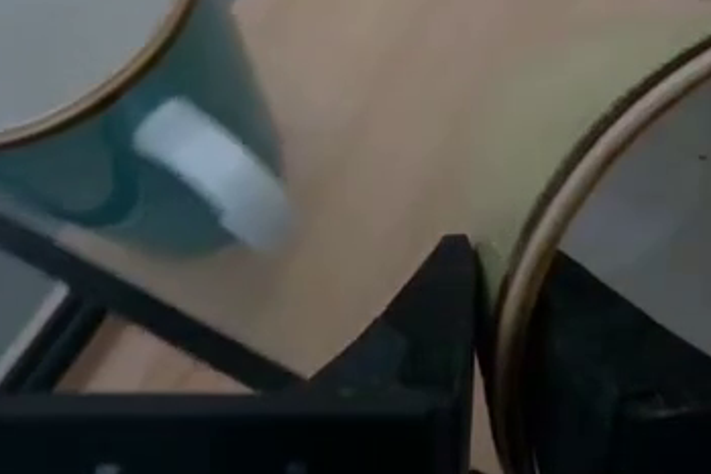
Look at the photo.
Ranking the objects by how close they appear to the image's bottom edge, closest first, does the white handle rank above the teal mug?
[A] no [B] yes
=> B
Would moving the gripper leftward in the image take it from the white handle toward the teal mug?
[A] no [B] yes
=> B
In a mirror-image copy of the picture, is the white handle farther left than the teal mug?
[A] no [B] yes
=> B
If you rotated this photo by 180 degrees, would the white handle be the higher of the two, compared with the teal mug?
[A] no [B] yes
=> B
